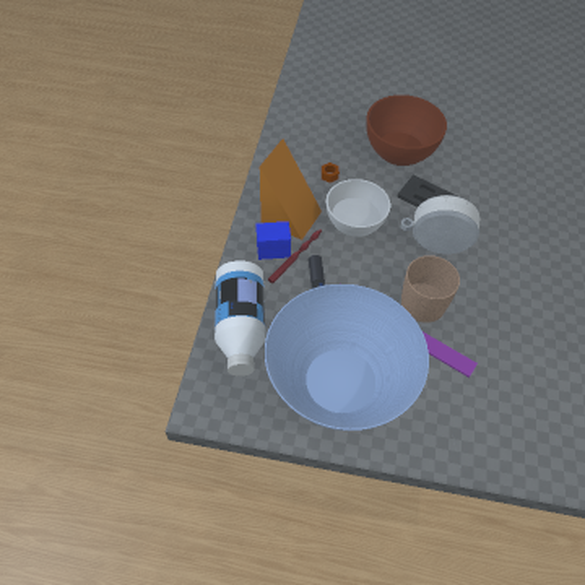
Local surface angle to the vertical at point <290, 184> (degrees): 31
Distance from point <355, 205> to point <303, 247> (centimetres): 11.0
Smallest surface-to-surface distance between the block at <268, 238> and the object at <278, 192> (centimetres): 1.0
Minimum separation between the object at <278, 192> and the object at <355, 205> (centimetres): 1.3
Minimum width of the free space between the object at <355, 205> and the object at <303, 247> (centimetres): 1.9
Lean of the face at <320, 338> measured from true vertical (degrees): 41
